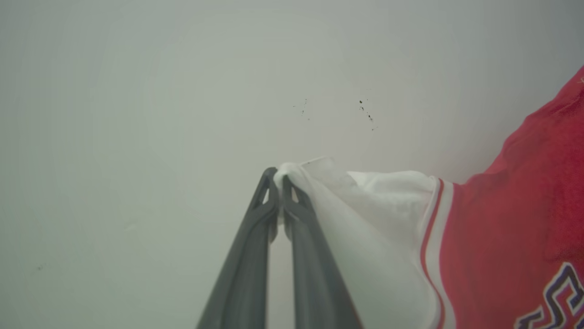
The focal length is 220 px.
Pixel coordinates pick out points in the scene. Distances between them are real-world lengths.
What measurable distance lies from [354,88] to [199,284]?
1.152 feet

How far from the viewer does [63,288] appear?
0.298 meters

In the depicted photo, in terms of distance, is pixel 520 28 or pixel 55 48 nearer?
pixel 55 48

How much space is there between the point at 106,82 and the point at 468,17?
548mm

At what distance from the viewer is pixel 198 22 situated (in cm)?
31.9

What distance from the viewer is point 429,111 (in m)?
0.332

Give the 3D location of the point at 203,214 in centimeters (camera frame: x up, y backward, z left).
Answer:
(-7.8, -30.9, 12.2)

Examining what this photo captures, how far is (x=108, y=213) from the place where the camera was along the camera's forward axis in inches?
11.90

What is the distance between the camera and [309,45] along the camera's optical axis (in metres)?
0.323

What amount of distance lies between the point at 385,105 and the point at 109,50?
408 millimetres

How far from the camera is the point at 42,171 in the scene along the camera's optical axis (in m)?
0.303

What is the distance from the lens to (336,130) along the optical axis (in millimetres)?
321

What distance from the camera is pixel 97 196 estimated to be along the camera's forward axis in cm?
30.3

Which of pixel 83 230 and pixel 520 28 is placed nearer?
pixel 83 230

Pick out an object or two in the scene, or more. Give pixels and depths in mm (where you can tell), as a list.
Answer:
- pale wall (137, 92): 312 mm
- striped edging (435, 238)
- garment (515, 219)

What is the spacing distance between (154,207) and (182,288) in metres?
0.119

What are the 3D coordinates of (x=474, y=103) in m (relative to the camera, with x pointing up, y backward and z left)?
(0.084, -0.336, -0.281)
